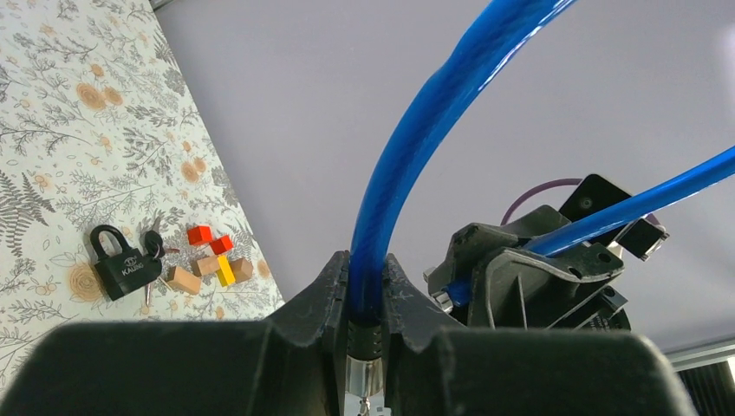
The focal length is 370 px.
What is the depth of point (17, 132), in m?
0.402
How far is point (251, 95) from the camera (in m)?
0.758
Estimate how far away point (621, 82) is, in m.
0.634
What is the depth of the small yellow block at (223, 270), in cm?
62.9
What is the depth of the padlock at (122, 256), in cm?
44.7
